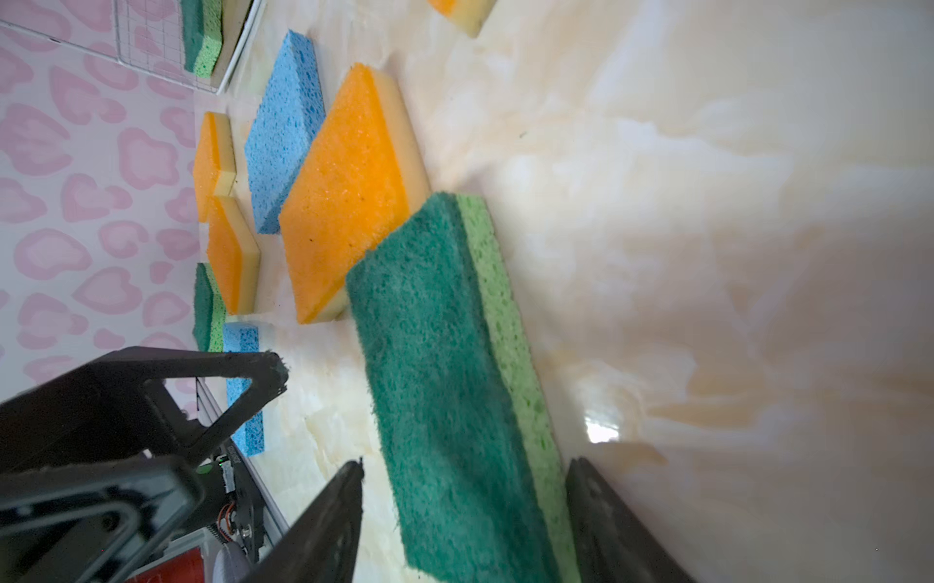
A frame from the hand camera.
1. Once the picture is rotated 180 degrees, which would have the larger top-origin y pixel value, the blue sponge at pixel column 290, row 116 or the green sponge at pixel column 458, row 403?
the blue sponge
2. Would a rightward swipe starting at the blue sponge at pixel column 290, row 116, as seen by the camera, head toward the green sponge at pixel column 458, row 403?
yes
3. Treating the image as a 2D array with row 0 at the bottom, is the blue sponge at pixel column 290, row 116 in a lower-numbered row than the green sponge at pixel column 458, row 403?
no
4. If a flash went off at the camera, which object would its light reach last, the blue sponge at pixel column 290, row 116 or the green sponge at pixel column 458, row 403?
the blue sponge
